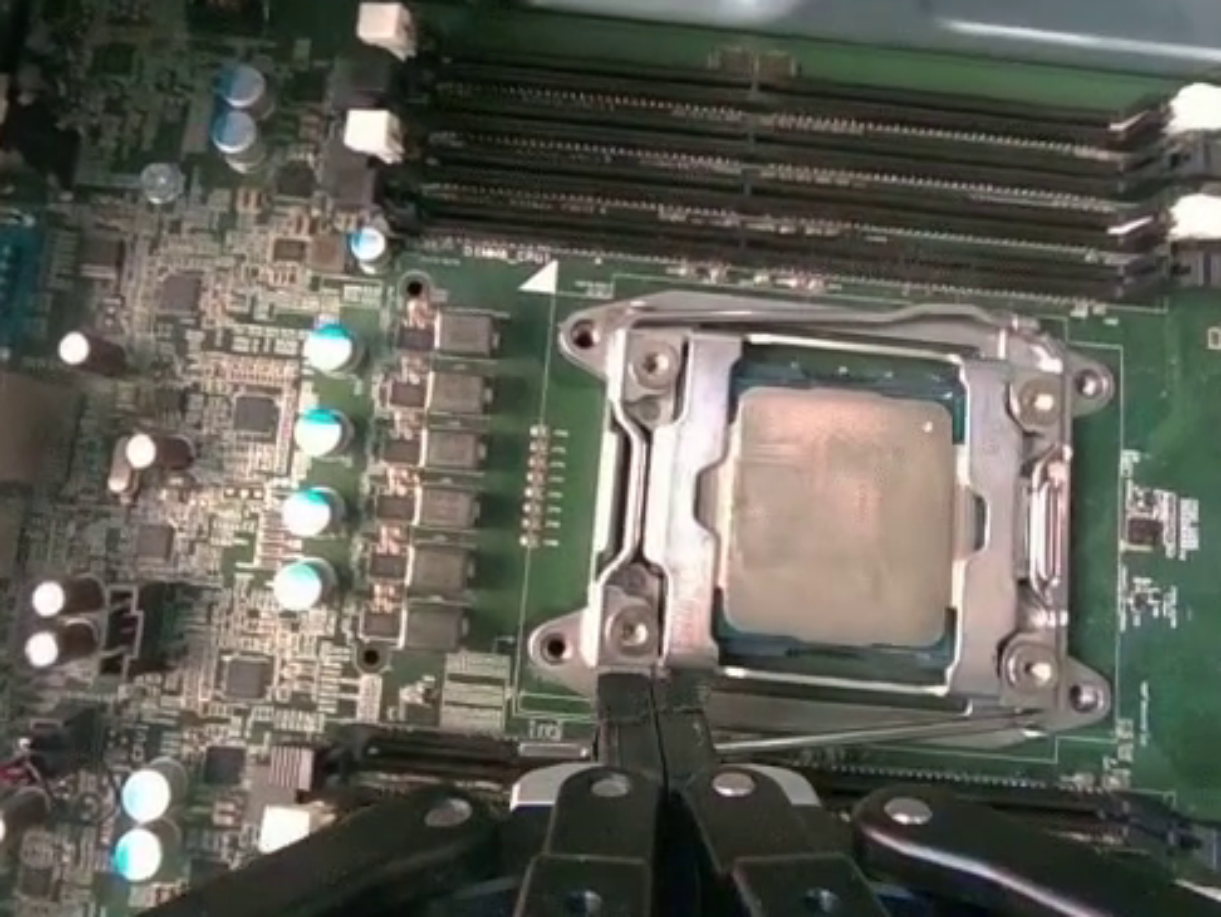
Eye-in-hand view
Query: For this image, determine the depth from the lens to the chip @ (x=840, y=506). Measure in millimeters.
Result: 173mm or so.
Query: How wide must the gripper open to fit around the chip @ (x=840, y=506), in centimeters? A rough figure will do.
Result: 4cm or so.
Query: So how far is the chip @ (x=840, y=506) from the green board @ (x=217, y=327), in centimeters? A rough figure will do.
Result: My estimate is 12cm.
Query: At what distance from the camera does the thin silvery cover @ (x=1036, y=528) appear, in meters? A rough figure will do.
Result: Maybe 0.17m.
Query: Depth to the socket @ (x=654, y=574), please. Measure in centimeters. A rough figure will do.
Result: Maybe 17cm.
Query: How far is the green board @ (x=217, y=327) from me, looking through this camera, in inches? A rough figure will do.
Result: That's 7in.
